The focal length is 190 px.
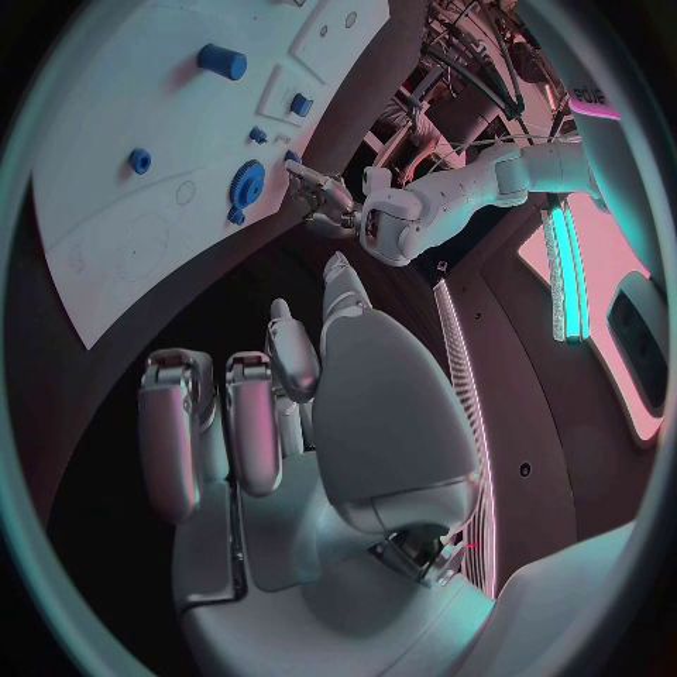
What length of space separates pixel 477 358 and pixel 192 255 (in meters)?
2.04

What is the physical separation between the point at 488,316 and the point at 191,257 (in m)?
2.27

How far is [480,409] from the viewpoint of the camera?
1245 millimetres

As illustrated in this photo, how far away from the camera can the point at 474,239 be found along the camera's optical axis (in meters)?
2.16

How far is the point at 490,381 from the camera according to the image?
1.28m

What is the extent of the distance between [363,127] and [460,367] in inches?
71.67

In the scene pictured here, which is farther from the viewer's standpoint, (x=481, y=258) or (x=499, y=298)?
(x=481, y=258)

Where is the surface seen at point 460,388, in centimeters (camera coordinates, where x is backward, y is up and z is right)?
(-150.9, -37.1, 118.3)

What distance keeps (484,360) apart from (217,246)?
1.98 metres

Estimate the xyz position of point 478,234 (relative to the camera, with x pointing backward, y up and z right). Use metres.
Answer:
(-2.128, 1.214, 2.124)

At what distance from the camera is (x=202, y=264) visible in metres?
0.26

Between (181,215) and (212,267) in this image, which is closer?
(181,215)

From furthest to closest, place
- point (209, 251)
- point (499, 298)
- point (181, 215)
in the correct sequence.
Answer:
point (499, 298)
point (209, 251)
point (181, 215)

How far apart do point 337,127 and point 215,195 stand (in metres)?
0.33

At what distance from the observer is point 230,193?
0.668ft

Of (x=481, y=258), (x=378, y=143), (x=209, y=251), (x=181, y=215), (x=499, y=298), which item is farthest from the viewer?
(x=481, y=258)

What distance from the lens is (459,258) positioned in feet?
7.58

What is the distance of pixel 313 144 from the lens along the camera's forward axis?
1.029 feet

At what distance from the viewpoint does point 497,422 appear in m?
1.07

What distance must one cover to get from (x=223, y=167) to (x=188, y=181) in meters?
0.05

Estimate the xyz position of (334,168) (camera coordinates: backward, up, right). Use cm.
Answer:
(-53.4, 45.2, 0.7)

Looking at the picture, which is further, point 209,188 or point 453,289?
point 453,289

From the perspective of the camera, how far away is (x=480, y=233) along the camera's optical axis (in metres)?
2.12
